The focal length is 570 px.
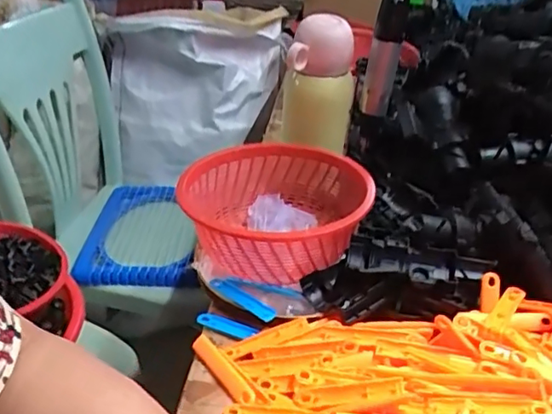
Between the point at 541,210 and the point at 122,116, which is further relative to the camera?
the point at 122,116

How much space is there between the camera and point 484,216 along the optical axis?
51.5 cm

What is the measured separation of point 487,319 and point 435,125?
0.767ft

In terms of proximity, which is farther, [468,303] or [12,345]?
[468,303]

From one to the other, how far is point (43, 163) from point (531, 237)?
0.87m

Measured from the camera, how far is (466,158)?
1.822ft

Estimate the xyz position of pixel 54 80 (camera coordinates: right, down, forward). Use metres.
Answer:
(-0.422, -0.240, 1.077)

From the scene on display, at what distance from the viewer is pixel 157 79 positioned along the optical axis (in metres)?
1.20

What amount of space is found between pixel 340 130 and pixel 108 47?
704 mm

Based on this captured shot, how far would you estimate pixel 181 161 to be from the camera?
1.26 metres

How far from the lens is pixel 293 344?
1.500 feet

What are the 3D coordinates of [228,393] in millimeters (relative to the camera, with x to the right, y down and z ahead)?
(-35, 140, 424)

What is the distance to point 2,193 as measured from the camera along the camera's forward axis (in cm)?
85.9

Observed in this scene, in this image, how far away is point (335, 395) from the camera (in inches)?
15.97

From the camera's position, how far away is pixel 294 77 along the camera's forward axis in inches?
25.97

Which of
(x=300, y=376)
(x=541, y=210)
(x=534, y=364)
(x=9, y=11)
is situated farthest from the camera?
(x=9, y=11)

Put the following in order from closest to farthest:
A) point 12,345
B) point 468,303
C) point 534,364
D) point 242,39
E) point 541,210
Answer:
point 12,345 → point 534,364 → point 468,303 → point 541,210 → point 242,39

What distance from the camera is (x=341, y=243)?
0.52m

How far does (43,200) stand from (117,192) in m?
0.16

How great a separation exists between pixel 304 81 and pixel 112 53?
704 millimetres

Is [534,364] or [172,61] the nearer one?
[534,364]

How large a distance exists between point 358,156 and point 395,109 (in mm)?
96

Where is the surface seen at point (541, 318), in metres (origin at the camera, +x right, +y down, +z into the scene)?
(0.211, 0.088, 0.452)
